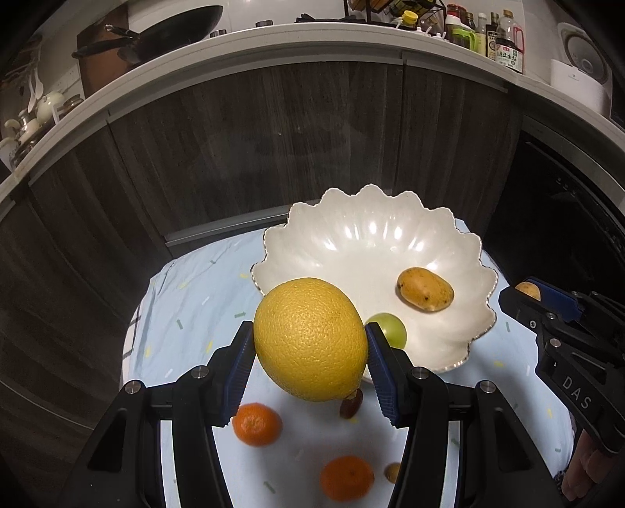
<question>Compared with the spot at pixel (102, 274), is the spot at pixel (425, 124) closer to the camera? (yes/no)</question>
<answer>yes</answer>
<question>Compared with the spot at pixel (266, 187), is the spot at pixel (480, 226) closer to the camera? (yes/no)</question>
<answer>no</answer>
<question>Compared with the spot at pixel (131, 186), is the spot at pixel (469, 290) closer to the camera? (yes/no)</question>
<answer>yes</answer>
